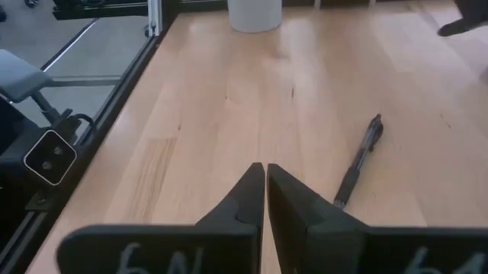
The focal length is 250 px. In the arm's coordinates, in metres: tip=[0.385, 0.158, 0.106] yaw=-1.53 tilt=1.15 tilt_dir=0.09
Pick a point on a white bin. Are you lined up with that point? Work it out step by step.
White bin: pixel (255, 14)
Going straight down, the gripper lands at: (272, 265)
Gap right in the image ≈ 0.003 m
Gap up in the image ≈ 0.396 m
Image right, in the arm's axes = (cos(yaw), sin(yaw)) = (cos(-1.53), sin(-1.53)) = (0.041, -0.999)
Image up, in the arm's axes = (-sin(yaw), cos(yaw)) = (0.999, 0.041)
Move = gap right · image right + gap up · image up = 0.003 · (0.041, -0.999) + 0.396 · (0.999, 0.041) = (0.396, 0.013) m
Goal = tip + move = (0.385, 0.158) + (0.396, 0.013) = (0.781, 0.171) m
Length of the move = √(0.396² + 0.013²) = 0.396 m
Lined up (within 0.02 m)? 0.396 ≥ 0.02, so no
